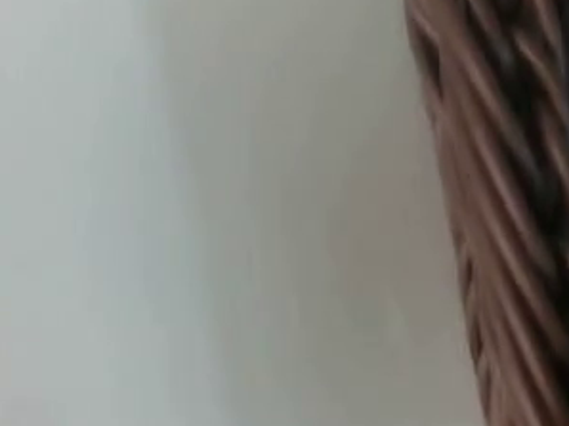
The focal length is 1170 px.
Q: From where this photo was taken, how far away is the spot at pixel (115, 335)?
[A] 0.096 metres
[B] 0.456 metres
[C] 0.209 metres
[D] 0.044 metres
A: C
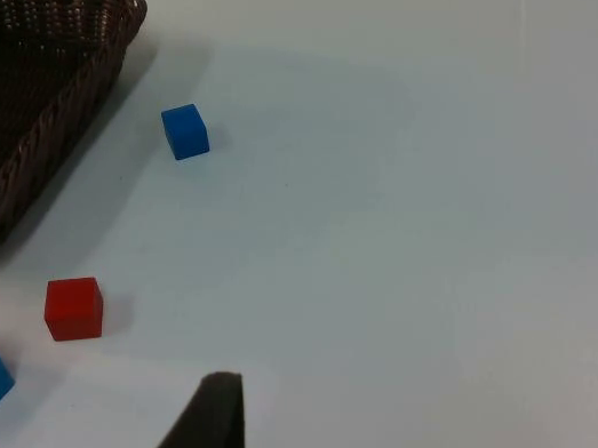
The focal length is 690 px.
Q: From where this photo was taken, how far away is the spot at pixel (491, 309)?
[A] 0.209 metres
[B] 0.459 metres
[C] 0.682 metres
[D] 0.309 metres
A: B
